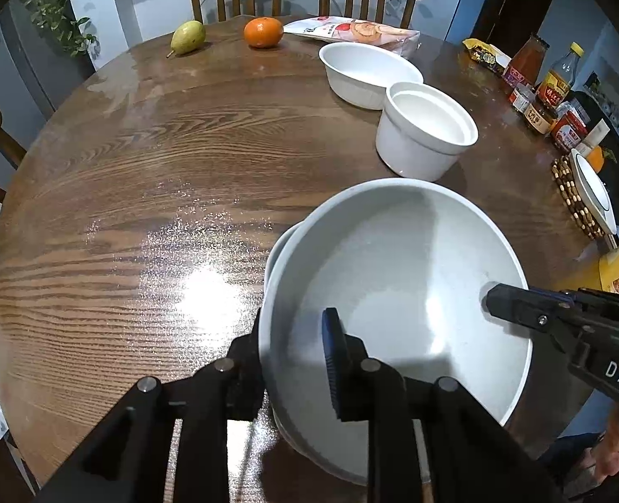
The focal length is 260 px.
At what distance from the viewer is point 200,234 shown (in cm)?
17.5

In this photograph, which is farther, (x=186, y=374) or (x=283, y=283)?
(x=186, y=374)

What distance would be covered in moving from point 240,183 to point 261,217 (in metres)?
0.037

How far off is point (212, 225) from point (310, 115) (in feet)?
0.496

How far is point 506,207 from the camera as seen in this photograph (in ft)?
0.717

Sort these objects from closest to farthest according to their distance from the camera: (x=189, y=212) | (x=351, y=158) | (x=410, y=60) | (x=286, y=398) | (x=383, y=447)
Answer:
(x=383, y=447)
(x=286, y=398)
(x=189, y=212)
(x=351, y=158)
(x=410, y=60)

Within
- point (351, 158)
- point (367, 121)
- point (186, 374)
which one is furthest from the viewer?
point (367, 121)

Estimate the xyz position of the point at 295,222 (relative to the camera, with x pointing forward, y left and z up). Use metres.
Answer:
(0.185, 0.010, 0.021)

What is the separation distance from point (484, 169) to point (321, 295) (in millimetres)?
252

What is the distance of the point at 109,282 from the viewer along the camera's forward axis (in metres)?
0.153

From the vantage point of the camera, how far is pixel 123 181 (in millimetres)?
189

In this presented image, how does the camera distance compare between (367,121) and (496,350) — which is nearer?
(496,350)

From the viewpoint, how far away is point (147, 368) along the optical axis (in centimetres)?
13.4

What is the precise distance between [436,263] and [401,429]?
115 millimetres

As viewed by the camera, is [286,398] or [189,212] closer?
[286,398]

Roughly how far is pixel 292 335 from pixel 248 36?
1.308 feet

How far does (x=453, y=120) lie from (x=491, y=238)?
0.134m

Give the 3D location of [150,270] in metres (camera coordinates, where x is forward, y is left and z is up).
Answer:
(0.161, 0.115, -0.014)

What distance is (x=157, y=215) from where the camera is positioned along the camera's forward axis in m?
0.178

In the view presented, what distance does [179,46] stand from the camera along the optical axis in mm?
270

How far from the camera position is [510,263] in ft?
0.362

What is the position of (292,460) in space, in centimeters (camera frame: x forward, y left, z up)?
(12.2, 1.0, -13.1)

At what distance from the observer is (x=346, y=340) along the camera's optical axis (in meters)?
0.094
